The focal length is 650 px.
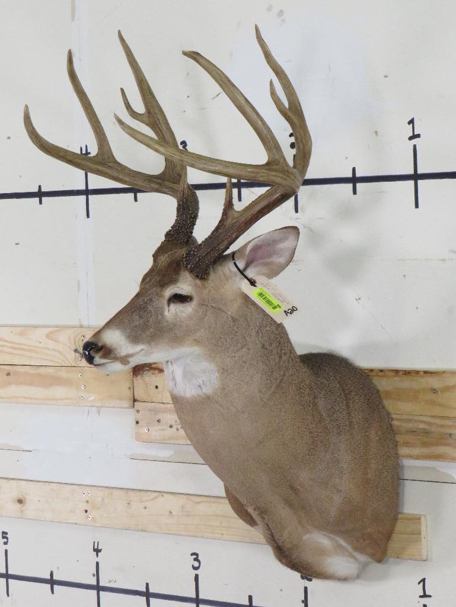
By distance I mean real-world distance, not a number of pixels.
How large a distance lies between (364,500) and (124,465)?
104cm

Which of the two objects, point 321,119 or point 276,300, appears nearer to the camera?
point 276,300

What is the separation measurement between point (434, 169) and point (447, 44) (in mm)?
391

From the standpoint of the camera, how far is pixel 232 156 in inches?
93.4

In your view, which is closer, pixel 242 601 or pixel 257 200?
pixel 257 200

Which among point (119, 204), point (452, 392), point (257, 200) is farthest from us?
point (119, 204)

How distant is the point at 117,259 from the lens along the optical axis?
2.57m

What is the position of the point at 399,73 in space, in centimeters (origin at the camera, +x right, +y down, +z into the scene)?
(56, -76, 212)

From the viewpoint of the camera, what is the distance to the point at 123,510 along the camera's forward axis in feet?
8.39

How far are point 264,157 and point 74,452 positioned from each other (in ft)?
4.66

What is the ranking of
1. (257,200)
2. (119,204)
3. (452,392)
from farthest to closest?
(119,204) > (452,392) > (257,200)

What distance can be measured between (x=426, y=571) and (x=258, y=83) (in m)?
1.80

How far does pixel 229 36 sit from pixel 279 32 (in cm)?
19

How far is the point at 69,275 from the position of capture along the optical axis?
265 centimetres

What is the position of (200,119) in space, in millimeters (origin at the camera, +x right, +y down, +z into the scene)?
(-101, -684, 2408)

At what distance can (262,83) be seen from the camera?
232cm

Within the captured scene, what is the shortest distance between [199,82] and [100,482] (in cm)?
162

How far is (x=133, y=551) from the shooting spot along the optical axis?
2.62 m

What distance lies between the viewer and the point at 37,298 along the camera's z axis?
2.71 meters

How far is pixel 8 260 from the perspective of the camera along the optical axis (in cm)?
276

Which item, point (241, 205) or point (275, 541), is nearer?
point (275, 541)

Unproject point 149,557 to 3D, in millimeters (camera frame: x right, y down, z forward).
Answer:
(-316, 1019, 2594)

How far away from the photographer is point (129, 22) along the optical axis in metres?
2.47
